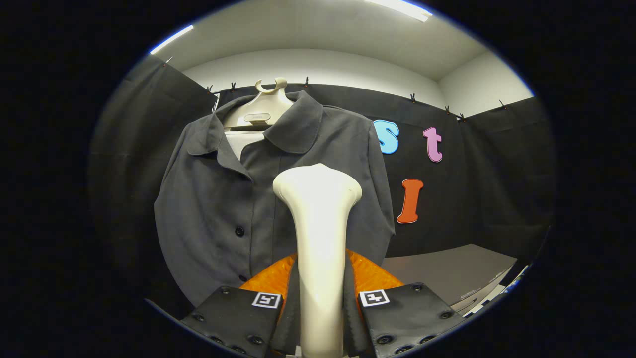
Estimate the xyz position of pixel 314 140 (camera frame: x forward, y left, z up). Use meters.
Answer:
(0.238, 0.013, 0.077)

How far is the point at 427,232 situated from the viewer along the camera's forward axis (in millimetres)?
936

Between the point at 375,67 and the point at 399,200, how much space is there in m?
1.590

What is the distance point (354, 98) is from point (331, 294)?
119.9cm

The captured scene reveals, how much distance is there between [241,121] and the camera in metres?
0.252

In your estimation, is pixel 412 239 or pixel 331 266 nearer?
pixel 331 266

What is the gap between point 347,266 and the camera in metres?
0.108

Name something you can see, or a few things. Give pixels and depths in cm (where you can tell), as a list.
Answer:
- garment steamer (320, 223): 11.7 cm
- cream hanger (263, 106)
- dark grey button-up shirt (219, 199): 21.4 cm

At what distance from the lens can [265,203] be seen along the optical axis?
218mm

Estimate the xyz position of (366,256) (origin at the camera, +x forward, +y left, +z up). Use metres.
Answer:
(0.210, -0.063, -0.118)

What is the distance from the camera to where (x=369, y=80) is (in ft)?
3.953

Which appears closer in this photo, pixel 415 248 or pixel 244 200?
pixel 244 200

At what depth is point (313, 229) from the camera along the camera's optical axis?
0.115 meters

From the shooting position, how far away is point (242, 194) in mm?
217

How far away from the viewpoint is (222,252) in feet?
0.650

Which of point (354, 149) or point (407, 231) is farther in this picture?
point (407, 231)

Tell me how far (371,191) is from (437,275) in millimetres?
377

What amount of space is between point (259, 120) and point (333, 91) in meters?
0.986
